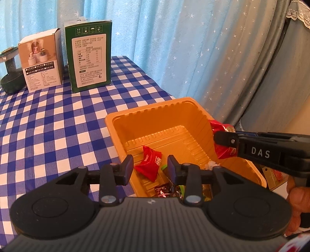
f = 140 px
Give me the depth of the orange plastic tray located at (x=155, y=110). (in millimetres) -> 299 millimetres
Looking from the camera, how much further away is point (x=235, y=126) than point (x=164, y=32) (millimetres)? -> 502 millimetres
Give the depth of point (x=68, y=153) relative to the camera. (in millimetres) -> 257 millimetres
Is distance camera to point (x=106, y=150) smaller than 120 millimetres? -> no
quick check: point (x=66, y=101) or point (x=167, y=59) closer to cam? -> point (x=66, y=101)
Measure how far the orange plastic tray located at (x=155, y=110) and point (x=68, y=153) are from each other. (in millimetres) -> 201 millimetres
Tell me the distance between the camera and point (x=93, y=75). (in millimetres) -> 387 millimetres
